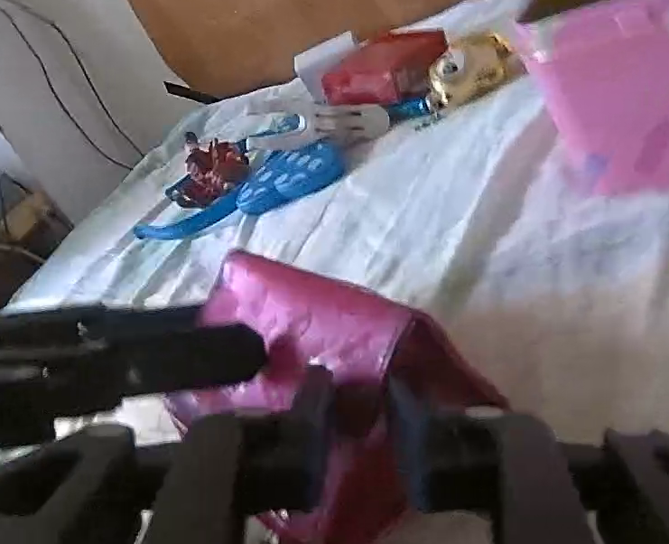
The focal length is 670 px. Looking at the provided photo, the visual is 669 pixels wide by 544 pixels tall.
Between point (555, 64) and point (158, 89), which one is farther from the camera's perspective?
point (158, 89)

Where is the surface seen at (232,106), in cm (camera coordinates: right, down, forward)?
(-12.2, -19.5, 77.5)

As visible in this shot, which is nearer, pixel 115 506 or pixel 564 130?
pixel 115 506

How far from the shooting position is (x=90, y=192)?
0.958 m

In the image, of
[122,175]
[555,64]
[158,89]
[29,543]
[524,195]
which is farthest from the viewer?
[122,175]

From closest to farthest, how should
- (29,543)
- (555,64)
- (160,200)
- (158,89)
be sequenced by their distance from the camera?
1. (29,543)
2. (555,64)
3. (160,200)
4. (158,89)

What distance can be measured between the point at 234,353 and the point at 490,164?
15.9 centimetres

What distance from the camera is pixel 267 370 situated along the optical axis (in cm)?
18.6

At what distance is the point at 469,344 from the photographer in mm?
208

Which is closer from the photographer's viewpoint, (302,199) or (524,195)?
(524,195)

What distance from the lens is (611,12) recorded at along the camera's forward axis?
176 millimetres

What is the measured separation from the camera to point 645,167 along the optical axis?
0.206 m

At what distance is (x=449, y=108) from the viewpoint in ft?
1.262

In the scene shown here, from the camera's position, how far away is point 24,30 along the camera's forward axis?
2.887 ft

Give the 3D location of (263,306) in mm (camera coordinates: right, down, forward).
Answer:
(-21, 10, 201)

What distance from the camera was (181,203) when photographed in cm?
50.8

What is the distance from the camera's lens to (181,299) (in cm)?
39.0

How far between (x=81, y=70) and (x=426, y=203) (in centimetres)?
78.8

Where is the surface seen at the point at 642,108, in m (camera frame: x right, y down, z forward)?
(0.097, -0.051, 0.192)

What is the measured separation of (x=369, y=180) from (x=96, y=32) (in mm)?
657

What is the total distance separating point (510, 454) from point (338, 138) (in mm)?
360

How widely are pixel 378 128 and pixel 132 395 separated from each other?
0.291m

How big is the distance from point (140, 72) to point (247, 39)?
0.716 ft
